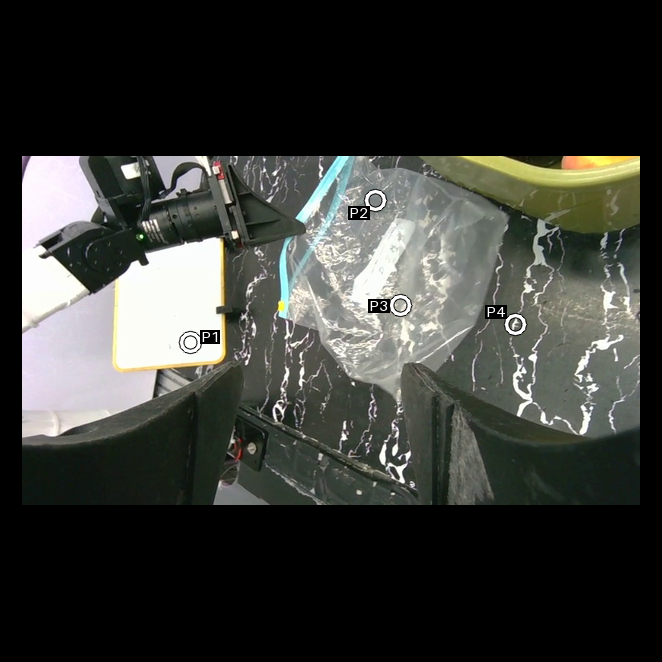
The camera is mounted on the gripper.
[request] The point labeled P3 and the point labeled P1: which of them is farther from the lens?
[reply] The point labeled P1.
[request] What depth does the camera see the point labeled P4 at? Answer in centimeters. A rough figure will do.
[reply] Approximately 34 cm.
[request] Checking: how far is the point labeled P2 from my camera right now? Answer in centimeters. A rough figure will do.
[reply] Approximately 46 cm.
